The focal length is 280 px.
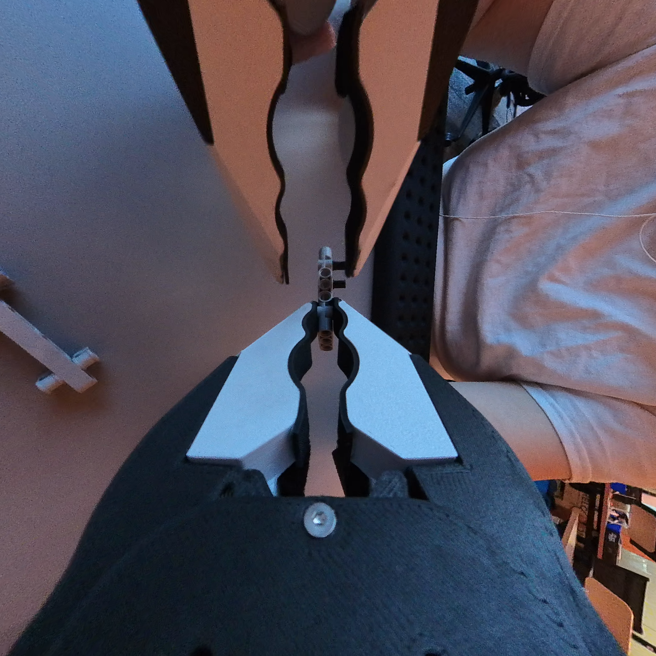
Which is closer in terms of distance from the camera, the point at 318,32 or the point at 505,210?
the point at 318,32

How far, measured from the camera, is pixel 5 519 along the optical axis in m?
0.132

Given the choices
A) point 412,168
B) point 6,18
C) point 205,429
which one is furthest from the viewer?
point 412,168

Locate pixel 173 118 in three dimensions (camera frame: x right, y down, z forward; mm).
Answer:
(-91, -124, 163)

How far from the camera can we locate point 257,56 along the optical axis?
8.0 cm

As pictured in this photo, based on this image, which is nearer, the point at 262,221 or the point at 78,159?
the point at 262,221

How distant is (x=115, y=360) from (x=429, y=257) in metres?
0.308

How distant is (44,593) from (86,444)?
7.7cm

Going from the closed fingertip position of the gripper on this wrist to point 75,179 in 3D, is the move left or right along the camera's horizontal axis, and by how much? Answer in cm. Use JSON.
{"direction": "left", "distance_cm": 12.5}

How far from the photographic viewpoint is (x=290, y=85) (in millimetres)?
210

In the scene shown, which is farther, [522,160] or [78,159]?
[522,160]

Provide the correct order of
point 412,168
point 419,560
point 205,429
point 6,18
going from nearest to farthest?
point 419,560 → point 205,429 → point 6,18 → point 412,168

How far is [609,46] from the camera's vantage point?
24.1cm

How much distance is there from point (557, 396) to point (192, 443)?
32.6 cm

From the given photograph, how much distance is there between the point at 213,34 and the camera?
0.076m

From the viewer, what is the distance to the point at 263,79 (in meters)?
0.084

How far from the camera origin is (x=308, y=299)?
0.239 meters

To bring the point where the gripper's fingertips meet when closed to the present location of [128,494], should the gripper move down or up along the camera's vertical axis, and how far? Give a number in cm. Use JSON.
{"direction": "down", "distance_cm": 4.9}

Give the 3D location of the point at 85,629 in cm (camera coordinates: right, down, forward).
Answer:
(-3.4, 4.3, 3.9)

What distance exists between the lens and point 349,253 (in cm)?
13.4

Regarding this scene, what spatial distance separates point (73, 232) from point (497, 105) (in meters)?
2.418

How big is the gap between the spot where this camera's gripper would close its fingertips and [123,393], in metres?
0.128

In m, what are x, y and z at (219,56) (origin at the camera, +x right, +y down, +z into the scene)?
(-0.031, -0.078, 0.079)

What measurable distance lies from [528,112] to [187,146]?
1.140ft

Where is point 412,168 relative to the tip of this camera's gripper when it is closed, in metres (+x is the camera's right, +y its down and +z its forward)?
(0.089, -0.151, 0.133)

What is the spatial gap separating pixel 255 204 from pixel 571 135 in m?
0.332

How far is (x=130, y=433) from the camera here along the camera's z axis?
0.531 ft
